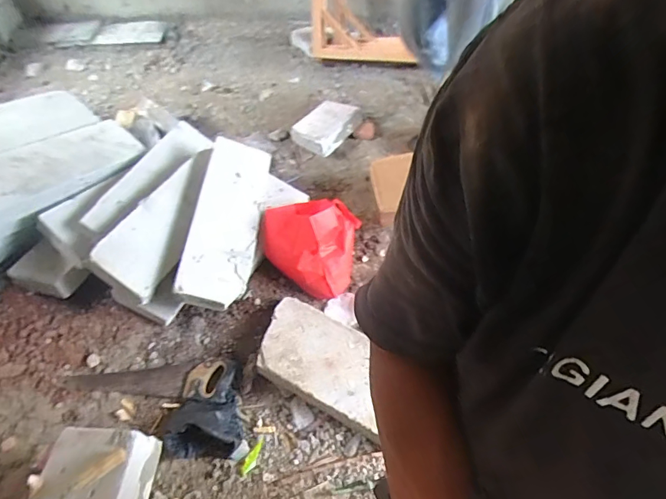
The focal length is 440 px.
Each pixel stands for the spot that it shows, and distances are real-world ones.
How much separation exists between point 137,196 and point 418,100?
138.4 cm

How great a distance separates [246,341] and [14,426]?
67.6 centimetres

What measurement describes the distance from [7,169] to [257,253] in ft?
2.573

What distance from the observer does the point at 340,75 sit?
225.5 cm

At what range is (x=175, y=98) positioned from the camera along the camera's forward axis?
226.2cm

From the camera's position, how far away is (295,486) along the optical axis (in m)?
1.131

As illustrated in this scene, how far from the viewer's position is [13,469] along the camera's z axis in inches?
46.54

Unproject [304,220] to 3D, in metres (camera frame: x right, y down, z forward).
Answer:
(-0.090, -0.094, 1.428)

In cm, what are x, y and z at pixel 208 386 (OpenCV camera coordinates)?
(-35.9, 39.3, 127.3)

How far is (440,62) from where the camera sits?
5.682ft

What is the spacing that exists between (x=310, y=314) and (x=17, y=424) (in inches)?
34.56

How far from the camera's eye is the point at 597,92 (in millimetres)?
165

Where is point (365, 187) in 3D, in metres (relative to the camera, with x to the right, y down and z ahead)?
(0.133, -0.253, 1.796)

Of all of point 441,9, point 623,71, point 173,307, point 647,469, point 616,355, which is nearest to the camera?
point 623,71

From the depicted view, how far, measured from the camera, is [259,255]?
1.390 m

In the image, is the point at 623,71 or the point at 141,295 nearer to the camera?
the point at 623,71

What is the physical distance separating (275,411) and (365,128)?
126.0cm

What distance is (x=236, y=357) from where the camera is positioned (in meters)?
1.321

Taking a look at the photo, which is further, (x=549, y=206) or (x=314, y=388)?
(x=314, y=388)

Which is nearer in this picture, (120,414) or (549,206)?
(549,206)

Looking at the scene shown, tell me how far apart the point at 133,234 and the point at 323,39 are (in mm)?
1515

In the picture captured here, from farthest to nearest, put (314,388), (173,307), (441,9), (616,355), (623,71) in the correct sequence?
1. (441,9)
2. (173,307)
3. (314,388)
4. (616,355)
5. (623,71)

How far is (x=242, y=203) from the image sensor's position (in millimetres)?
1446
